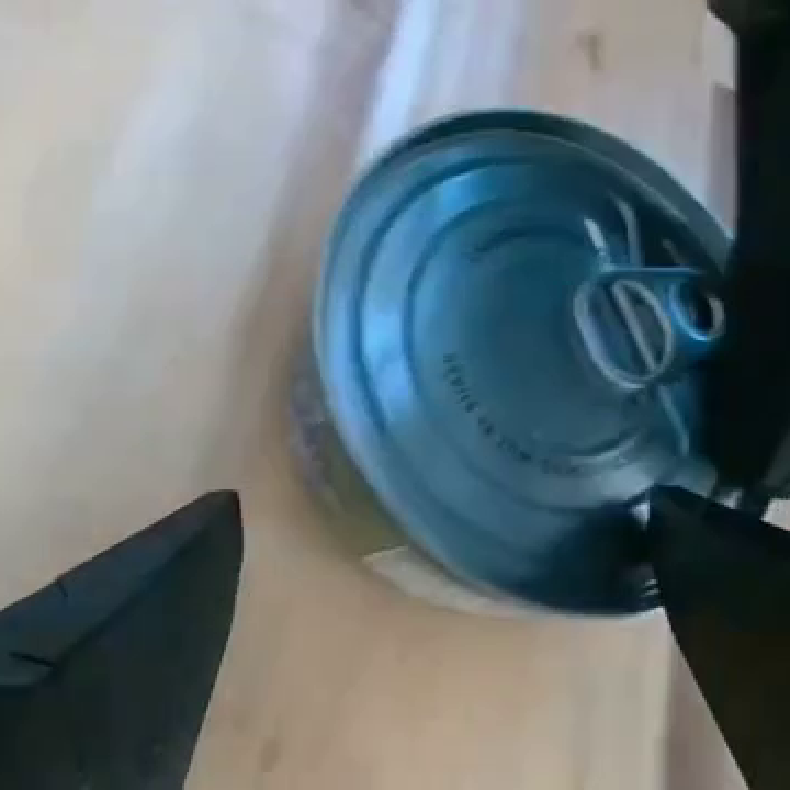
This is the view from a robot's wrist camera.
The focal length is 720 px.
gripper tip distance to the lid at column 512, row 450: 1.3 cm
